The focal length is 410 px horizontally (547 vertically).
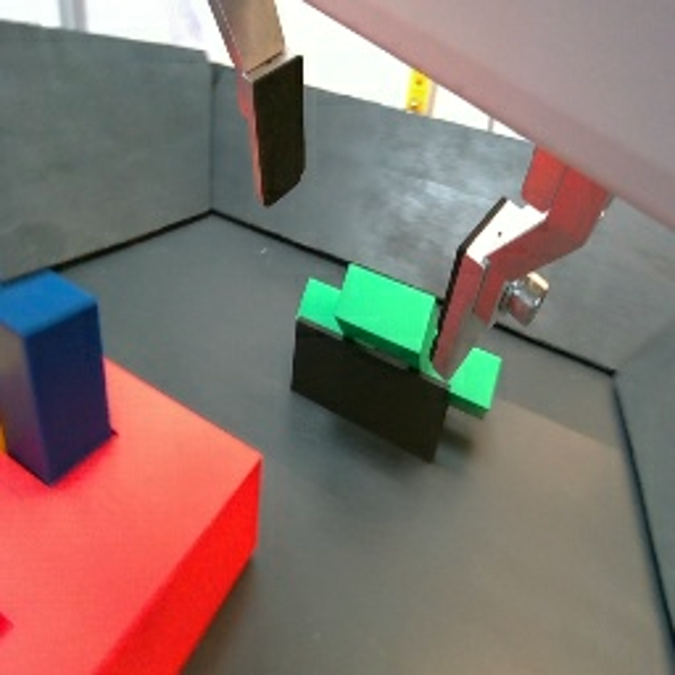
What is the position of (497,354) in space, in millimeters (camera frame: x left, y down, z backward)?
(-179, 12, -441)

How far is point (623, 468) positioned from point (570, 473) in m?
0.054

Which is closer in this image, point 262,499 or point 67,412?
point 67,412

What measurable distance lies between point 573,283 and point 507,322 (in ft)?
0.272

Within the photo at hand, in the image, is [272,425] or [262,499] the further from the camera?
[272,425]

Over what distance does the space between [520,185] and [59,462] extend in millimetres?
534

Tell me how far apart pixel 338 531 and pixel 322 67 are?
612mm

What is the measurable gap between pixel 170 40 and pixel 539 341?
2.515 ft

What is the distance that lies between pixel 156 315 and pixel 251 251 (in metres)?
0.176

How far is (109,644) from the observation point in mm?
131

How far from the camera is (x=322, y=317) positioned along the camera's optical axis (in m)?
0.340

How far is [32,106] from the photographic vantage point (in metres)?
0.434

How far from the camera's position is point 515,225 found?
98 mm

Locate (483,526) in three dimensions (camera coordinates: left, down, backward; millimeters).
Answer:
(-100, 91, -267)

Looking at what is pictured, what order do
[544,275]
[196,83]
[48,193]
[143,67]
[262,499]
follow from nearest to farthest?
[262,499]
[48,193]
[544,275]
[143,67]
[196,83]

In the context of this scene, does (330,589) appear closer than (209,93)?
Yes

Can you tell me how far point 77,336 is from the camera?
0.539 feet

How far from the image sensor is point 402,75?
2.130 feet

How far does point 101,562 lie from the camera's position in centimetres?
15.0

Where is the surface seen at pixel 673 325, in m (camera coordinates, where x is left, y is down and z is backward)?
(-0.360, -0.012, -0.428)

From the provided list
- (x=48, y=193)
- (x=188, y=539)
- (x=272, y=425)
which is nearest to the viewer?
(x=188, y=539)

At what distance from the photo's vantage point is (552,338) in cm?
46.4

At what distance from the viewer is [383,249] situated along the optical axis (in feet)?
1.768
